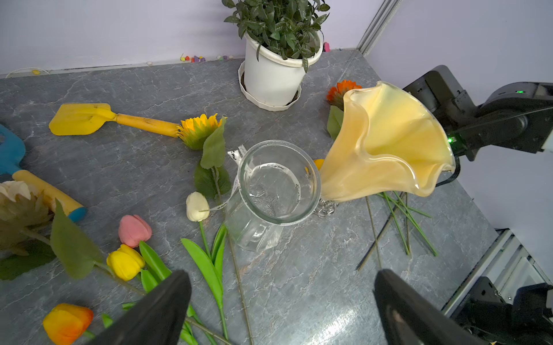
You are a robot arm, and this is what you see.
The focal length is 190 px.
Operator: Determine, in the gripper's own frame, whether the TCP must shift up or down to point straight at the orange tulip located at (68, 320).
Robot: down
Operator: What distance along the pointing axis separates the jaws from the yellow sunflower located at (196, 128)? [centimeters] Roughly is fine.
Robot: 27 centimeters
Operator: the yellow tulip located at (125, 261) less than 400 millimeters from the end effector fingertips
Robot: yes
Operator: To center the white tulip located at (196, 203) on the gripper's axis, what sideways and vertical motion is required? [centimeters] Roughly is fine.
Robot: 13 centimeters to the left; 10 centimeters down
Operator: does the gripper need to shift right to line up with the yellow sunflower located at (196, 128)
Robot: no
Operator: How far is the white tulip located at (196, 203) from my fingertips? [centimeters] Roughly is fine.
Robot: 25 centimeters
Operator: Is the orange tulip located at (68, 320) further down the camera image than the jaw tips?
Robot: yes
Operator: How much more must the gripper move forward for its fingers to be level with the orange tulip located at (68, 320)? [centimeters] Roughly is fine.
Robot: 7 centimeters
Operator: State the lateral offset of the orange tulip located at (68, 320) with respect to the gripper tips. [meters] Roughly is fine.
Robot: 0.25 meters to the left
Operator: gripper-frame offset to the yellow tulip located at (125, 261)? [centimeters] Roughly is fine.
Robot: 21 centimeters to the left; 13 centimeters down; 12 centimeters forward
